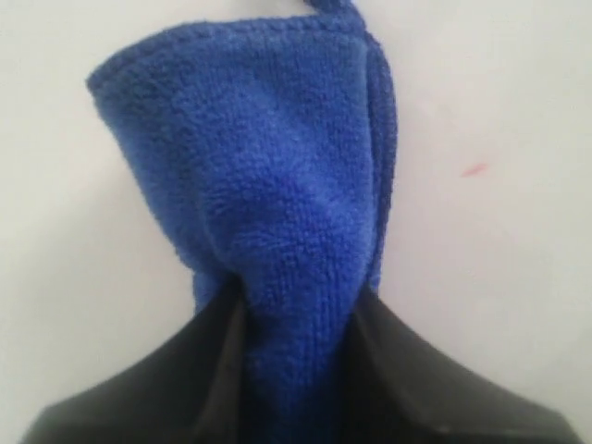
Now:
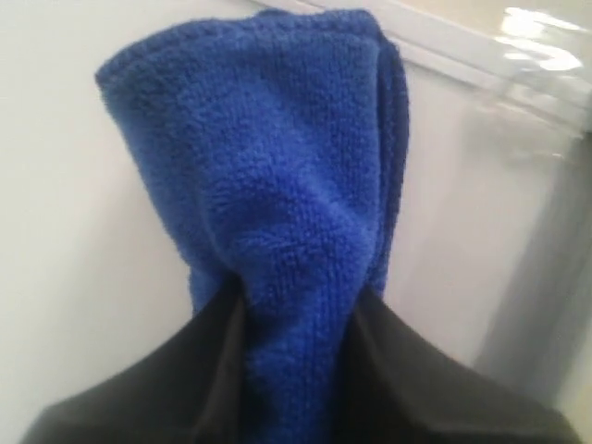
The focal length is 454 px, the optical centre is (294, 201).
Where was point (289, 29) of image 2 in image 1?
moved
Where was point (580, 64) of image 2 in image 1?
out of view
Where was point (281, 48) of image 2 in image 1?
moved
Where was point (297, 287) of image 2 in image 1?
moved
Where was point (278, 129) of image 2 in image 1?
moved
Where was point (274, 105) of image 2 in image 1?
moved
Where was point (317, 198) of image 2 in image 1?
moved
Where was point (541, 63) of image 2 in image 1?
out of view
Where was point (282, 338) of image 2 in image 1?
moved
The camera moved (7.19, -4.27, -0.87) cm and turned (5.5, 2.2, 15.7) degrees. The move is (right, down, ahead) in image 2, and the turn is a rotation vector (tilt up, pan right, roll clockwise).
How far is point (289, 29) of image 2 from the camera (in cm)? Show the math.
Match in image 1: it moved, so can't triangulate
Depth ≈ 9.4 cm
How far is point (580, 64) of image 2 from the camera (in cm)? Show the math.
Match in image 1: out of view, so can't triangulate
Depth ≈ 12.4 cm
